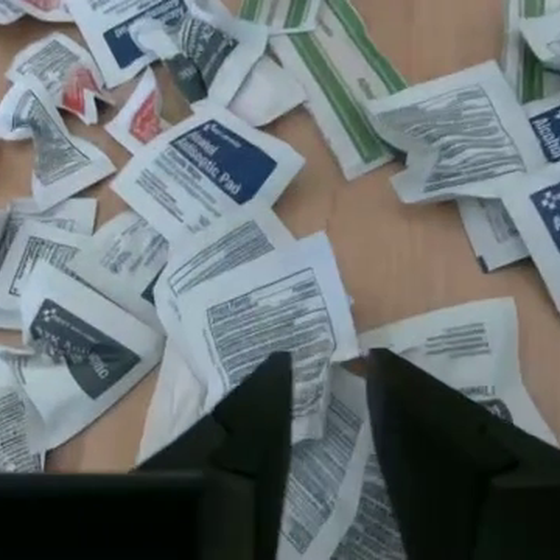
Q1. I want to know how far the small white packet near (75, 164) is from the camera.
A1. 0.193 metres

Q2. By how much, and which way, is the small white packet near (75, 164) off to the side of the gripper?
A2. 0.090 metres left

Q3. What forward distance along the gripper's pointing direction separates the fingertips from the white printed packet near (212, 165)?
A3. 0.077 metres

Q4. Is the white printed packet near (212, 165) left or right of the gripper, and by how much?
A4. 0.034 metres left

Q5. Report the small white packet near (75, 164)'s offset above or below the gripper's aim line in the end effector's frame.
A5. 0.031 metres up

